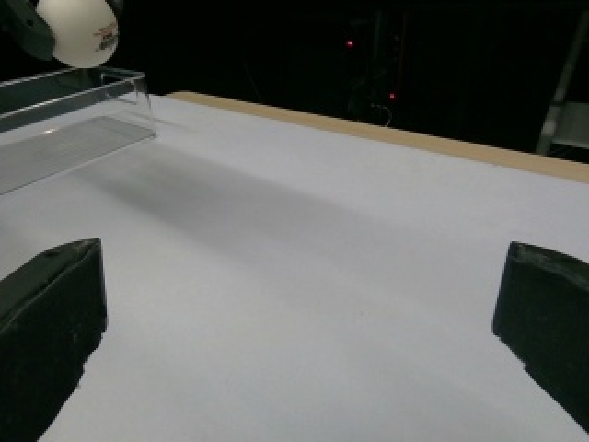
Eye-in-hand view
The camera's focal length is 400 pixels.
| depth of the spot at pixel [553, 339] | 0.081 metres |
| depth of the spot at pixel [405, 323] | 0.234 metres |
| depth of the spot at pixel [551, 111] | 1.473 metres |
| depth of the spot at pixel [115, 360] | 0.214 metres |
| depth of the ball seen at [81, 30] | 0.189 metres |
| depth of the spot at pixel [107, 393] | 0.196 metres |
